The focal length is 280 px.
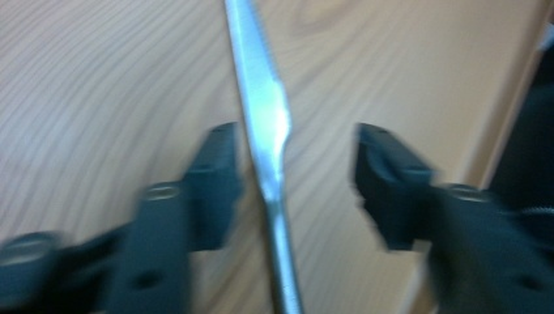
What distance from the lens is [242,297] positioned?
130mm

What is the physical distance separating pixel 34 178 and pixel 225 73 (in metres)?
0.092

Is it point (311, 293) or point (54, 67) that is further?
point (311, 293)

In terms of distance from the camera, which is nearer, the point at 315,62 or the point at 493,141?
the point at 315,62

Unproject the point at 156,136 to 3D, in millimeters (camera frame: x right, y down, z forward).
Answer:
(-55, -9, 128)

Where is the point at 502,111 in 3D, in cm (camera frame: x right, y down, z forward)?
(15.6, -3.1, 19.5)

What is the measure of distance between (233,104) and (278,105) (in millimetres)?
24

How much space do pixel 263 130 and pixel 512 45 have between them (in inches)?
8.52

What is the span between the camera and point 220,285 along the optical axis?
12.8 centimetres

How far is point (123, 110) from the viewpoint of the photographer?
0.125 meters

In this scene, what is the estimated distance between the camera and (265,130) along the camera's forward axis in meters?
0.145

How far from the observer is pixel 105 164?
0.393 ft

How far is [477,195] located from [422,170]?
0.047 ft

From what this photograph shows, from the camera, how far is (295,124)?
15.1 centimetres

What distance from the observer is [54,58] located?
120mm

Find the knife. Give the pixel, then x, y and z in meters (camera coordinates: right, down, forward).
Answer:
(261, 118), at (-0.008, -0.020, 0.145)

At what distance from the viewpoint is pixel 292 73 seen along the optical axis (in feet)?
0.506
